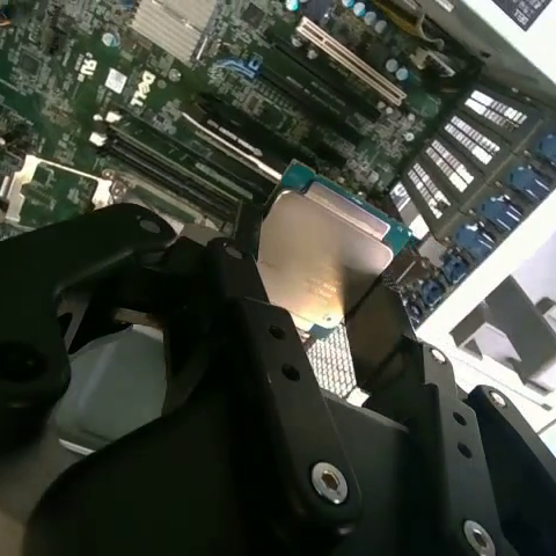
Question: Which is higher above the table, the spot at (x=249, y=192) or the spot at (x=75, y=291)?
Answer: spot at (x=75, y=291)

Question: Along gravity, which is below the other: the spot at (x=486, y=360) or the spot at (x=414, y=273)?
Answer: spot at (x=486, y=360)

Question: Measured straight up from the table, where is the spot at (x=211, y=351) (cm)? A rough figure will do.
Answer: 29

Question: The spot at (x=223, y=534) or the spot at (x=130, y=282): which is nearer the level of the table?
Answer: spot at (x=130, y=282)

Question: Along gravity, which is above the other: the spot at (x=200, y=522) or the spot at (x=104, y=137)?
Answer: spot at (x=200, y=522)

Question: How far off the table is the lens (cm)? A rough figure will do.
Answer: 36

